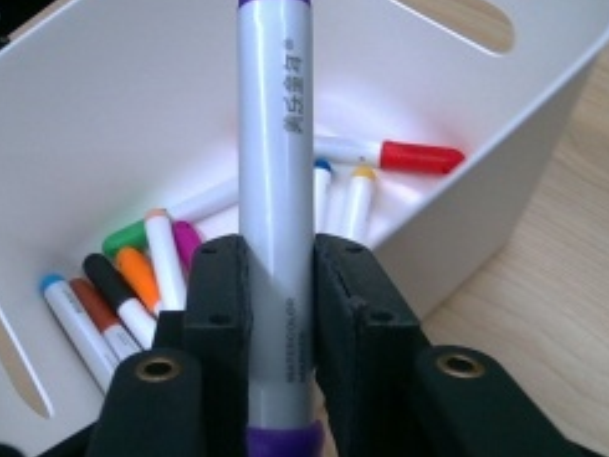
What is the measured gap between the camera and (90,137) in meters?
0.276

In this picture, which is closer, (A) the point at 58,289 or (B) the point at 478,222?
(B) the point at 478,222

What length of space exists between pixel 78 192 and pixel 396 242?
0.201 metres

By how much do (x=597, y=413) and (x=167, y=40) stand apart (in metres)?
0.275

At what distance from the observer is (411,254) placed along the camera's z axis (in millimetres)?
185

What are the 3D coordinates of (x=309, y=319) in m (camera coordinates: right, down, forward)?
(0.001, 0.017, 0.100)

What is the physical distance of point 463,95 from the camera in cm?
29.3

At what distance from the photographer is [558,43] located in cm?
23.3

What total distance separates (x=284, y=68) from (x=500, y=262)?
0.237 meters

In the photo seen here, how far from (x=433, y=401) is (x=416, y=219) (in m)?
0.102

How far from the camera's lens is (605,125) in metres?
0.343

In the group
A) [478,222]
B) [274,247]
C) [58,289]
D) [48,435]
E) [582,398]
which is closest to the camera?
[274,247]

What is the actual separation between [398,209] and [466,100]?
6.9 cm

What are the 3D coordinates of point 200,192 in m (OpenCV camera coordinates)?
(-0.067, -0.023, 0.339)

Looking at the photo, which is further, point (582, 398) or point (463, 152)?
point (463, 152)

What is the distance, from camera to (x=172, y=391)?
6.3cm

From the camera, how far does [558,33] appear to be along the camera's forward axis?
0.230m

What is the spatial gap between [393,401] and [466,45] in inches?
9.18

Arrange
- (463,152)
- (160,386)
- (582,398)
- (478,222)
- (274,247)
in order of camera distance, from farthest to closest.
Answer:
(463,152) > (582,398) > (478,222) > (274,247) > (160,386)

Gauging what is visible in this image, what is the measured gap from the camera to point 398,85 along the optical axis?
323mm

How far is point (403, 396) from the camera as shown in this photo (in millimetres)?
77

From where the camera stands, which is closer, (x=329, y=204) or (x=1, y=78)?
(x=1, y=78)

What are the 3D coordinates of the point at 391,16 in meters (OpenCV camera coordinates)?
(0.045, -0.112, 0.296)
